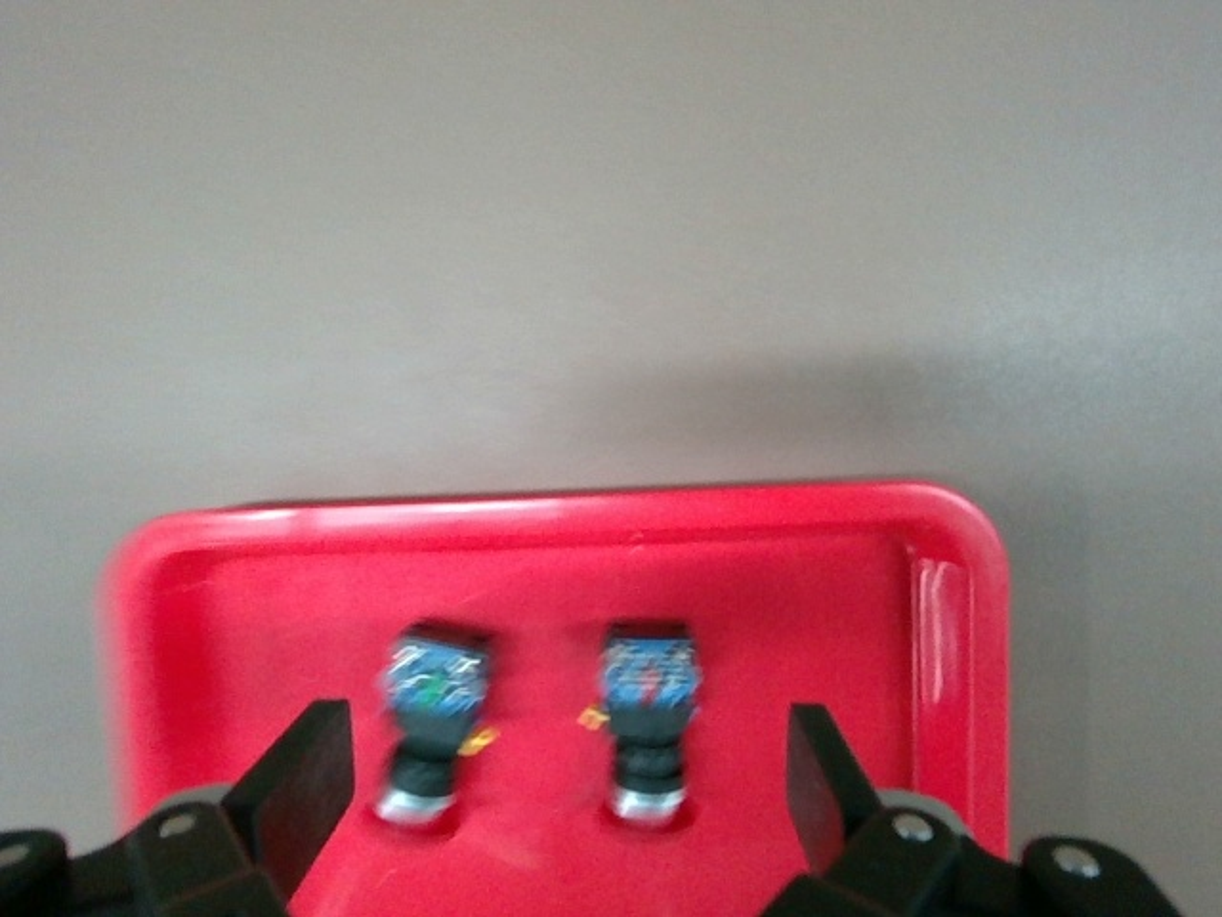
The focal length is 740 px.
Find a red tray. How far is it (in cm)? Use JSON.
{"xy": [850, 597], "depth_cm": 29.6}
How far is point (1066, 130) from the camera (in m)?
0.281
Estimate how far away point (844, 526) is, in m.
0.286
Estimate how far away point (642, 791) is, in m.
0.272
